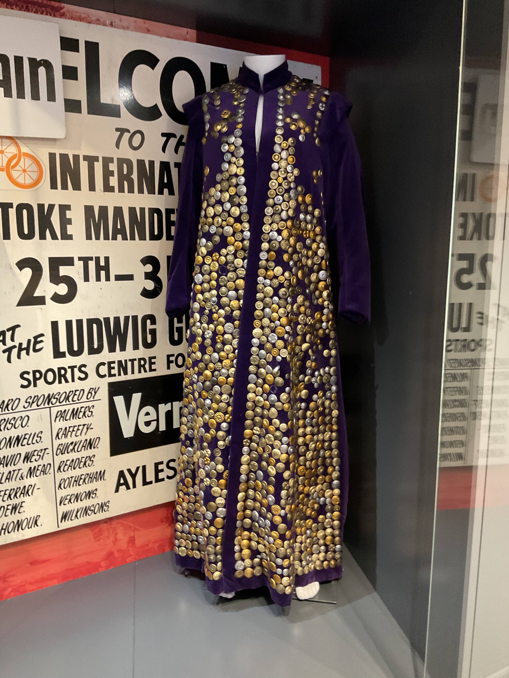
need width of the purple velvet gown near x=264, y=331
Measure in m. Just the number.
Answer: 0.538
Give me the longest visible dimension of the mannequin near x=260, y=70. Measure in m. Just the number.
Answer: 1.467
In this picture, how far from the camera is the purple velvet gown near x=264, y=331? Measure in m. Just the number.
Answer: 1.881
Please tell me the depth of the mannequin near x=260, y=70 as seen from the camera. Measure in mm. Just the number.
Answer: 1881
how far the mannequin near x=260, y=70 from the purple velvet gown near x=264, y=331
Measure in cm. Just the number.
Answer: 70.1
